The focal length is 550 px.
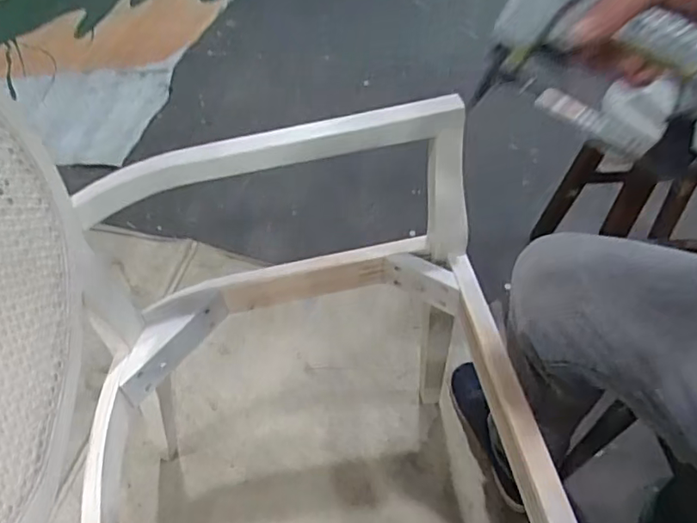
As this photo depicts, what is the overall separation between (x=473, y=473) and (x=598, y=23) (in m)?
0.772

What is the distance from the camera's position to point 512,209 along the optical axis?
147.1cm

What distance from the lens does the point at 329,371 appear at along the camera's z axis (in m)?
1.128

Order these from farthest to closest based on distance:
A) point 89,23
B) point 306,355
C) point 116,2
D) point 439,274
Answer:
point 116,2, point 89,23, point 306,355, point 439,274

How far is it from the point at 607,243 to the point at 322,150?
316 mm

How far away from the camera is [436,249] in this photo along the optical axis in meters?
0.755

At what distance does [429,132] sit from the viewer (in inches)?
25.66

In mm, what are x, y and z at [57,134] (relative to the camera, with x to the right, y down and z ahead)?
(-855, -371, 1545)

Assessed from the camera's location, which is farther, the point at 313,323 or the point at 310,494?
the point at 313,323

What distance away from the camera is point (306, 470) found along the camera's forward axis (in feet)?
3.241

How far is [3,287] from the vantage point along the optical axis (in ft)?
1.492

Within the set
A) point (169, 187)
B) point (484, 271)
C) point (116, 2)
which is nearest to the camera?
point (169, 187)

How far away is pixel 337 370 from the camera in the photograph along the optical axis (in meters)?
1.130

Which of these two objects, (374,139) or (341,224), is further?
(341,224)

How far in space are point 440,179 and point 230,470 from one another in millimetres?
656

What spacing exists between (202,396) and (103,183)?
1.985 feet

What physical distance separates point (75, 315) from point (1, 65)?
1.969 meters

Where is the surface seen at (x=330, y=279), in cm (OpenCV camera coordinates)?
(-2.8, 2.6, 76.5)

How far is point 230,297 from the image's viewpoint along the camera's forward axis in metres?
0.738

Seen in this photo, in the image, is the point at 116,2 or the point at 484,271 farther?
the point at 116,2

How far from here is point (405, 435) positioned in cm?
102.9

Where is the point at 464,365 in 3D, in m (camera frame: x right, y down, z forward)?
(0.216, 0.202, 1.096)

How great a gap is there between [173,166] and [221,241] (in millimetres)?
906
